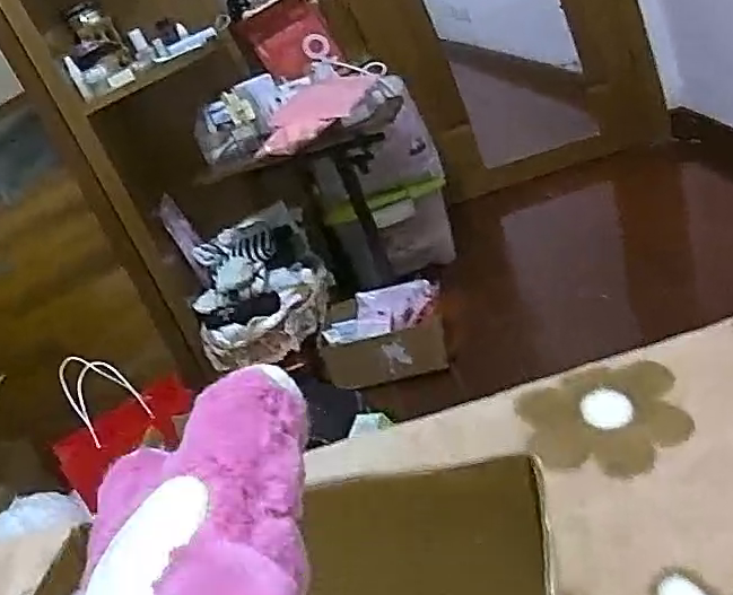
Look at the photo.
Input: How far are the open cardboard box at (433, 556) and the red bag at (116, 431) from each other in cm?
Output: 75
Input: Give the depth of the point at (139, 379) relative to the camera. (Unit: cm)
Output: 152
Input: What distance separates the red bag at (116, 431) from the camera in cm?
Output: 94
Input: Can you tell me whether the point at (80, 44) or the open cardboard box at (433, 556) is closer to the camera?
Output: open cardboard box at (433, 556)
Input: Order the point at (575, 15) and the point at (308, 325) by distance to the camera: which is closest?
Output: point at (308, 325)
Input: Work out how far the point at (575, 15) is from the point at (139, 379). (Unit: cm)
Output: 158
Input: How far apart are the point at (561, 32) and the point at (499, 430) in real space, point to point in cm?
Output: 179
